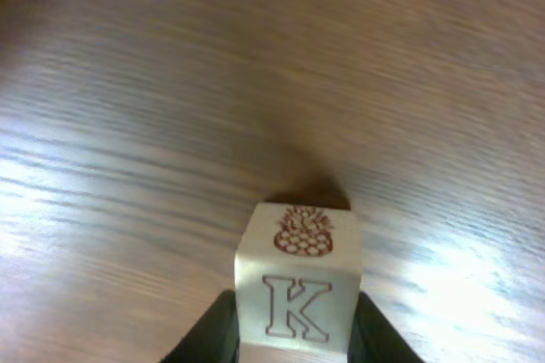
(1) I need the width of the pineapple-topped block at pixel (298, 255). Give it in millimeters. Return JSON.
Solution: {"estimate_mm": 29}
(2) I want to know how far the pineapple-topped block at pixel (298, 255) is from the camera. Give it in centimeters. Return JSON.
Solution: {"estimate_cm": 7.9}
